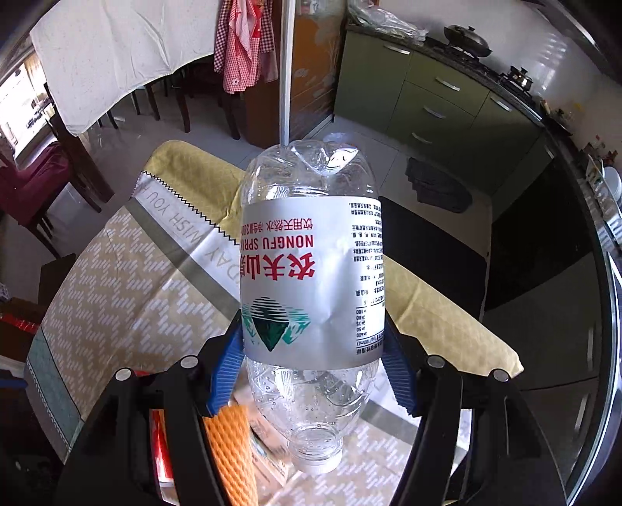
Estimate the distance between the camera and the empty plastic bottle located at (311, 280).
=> 7.9 centimetres
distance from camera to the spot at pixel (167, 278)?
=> 24.6 centimetres
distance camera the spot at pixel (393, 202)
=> 124.9 centimetres
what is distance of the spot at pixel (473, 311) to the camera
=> 95.5 centimetres
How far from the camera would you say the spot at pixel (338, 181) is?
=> 8.6 centimetres
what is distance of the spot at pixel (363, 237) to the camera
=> 8.3 centimetres
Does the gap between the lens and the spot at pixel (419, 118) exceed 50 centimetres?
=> Yep
